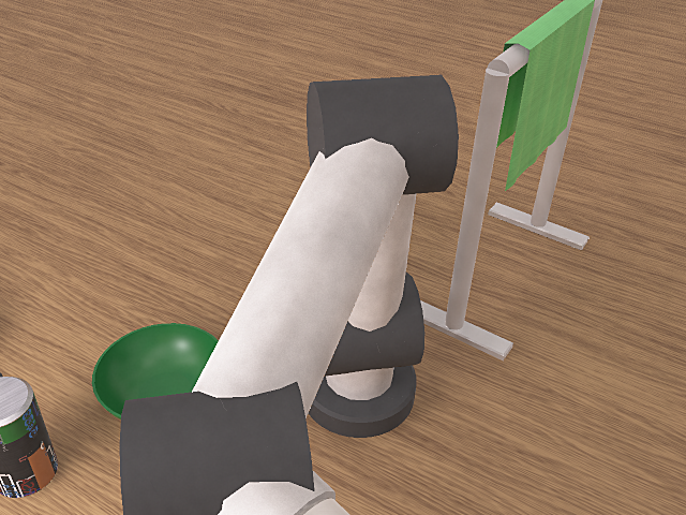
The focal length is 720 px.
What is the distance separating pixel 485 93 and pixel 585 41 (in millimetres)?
293

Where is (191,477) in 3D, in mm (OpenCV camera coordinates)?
(-91, 132, 432)

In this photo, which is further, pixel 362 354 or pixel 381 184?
pixel 362 354

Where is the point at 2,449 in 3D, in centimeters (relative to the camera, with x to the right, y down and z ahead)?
(-33.2, 18.7, 70.2)

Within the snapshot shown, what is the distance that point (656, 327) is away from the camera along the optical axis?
0.99 m

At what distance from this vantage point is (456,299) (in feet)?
3.04

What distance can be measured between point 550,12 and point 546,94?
0.312 feet

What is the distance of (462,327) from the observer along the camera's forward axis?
96.1 cm

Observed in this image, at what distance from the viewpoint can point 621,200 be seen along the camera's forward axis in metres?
1.24

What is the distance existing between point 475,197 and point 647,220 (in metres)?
0.51

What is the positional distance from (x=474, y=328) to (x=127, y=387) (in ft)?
1.48

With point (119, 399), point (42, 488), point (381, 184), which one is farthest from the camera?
point (119, 399)

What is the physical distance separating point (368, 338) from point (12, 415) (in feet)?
1.17

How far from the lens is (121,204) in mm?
1183

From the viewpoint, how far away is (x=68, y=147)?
4.332 feet

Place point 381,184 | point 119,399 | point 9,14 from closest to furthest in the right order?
point 381,184
point 119,399
point 9,14

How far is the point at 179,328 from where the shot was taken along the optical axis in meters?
0.91

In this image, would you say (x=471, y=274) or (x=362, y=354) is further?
(x=471, y=274)

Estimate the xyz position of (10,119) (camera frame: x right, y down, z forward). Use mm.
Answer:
(-646, -267, 1396)

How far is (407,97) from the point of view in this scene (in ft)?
1.99

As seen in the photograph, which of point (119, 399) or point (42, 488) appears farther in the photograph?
point (119, 399)

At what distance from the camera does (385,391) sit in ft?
2.76

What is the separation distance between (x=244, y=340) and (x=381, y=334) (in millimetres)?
287
